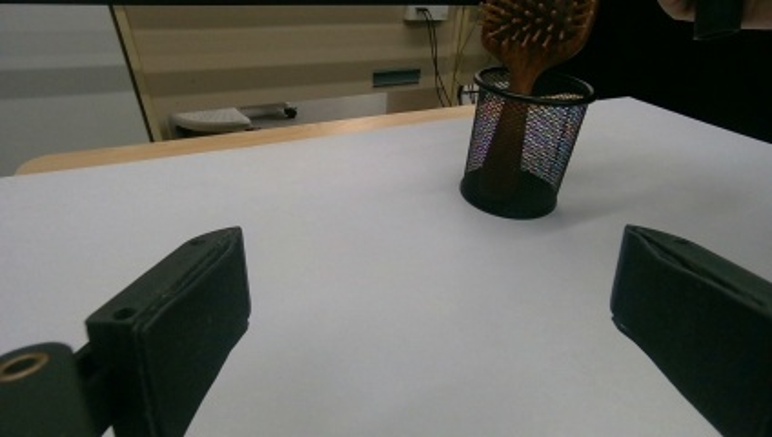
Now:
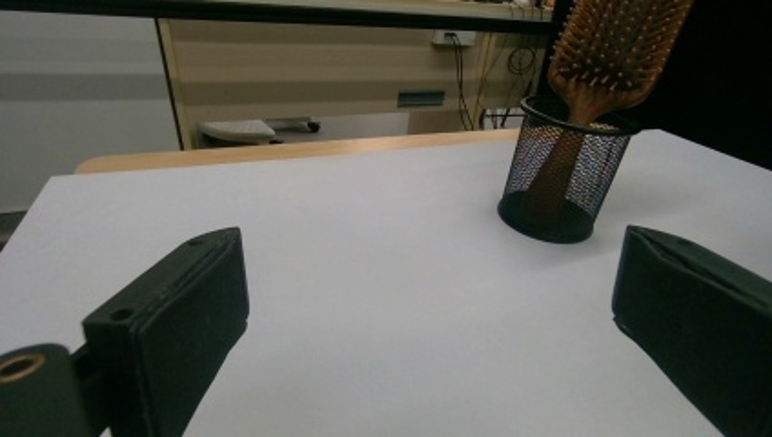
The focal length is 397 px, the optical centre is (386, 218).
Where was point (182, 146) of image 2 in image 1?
[152, 140]
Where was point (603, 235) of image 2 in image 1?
[566, 209]
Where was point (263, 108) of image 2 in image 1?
[235, 96]
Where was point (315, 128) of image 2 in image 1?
[292, 113]
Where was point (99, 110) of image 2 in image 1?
[59, 106]
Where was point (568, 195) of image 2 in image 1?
[524, 168]
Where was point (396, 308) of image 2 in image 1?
[347, 297]
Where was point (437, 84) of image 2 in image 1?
[412, 62]
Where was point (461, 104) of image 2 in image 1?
[437, 82]
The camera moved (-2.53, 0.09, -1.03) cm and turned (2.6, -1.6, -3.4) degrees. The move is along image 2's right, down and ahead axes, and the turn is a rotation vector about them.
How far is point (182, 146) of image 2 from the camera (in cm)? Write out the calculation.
In image 1: (152, 140)
Lens distortion: small
Corrected for the turn = (152, 140) rotated by (-2.6, 1.6, 3.4) degrees = (173, 147)
Disparity in x = 173 - 182 = -9 px, too small to triangulate
Estimated depth ~ 132.5 cm
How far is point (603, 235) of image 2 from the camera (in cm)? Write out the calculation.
In image 1: (566, 209)
Lens distortion: small
Corrected for the turn = (566, 209) rotated by (-2.6, 1.6, 3.4) degrees = (579, 238)
Disparity in x = 579 - 603 = -24 px
Pixels from centre = 579 - 386 = 193 px
Depth = (focal length * move right - pixels from centre * move ahead) / disparity = (397 * (-2.53) - 193 * (-1.03)) / (-24) = (-1004.41 - (-198.79)) / (-24) = -805.62 / (-24) = 33.6 cm
